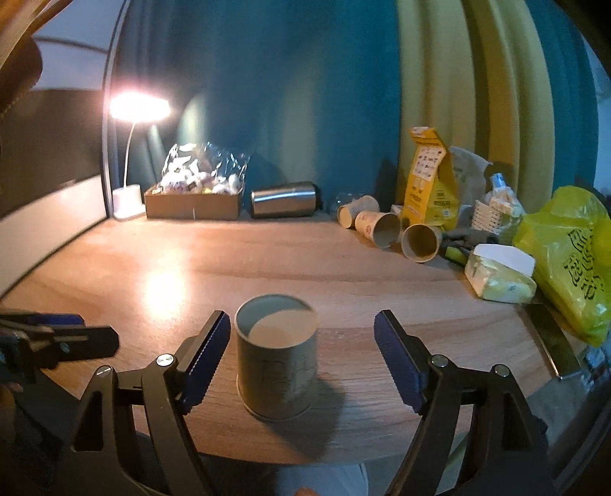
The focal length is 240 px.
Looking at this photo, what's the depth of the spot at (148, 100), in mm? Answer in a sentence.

The distance between the lens and the spot at (148, 100) is 441 mm.

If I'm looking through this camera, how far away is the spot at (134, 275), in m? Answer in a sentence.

In camera coordinates, the spot at (134, 275) has a depth of 0.298 m.

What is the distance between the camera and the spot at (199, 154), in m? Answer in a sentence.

The spot at (199, 154) has a depth from the camera of 0.542 m.

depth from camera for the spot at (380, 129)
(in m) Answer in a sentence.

The spot at (380, 129) appears at a camera distance of 0.578 m.

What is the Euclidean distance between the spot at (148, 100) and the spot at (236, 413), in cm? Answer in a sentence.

Taking depth into account, the spot at (148, 100) and the spot at (236, 413) are 71.8 cm apart.

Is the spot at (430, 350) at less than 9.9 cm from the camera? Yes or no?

No

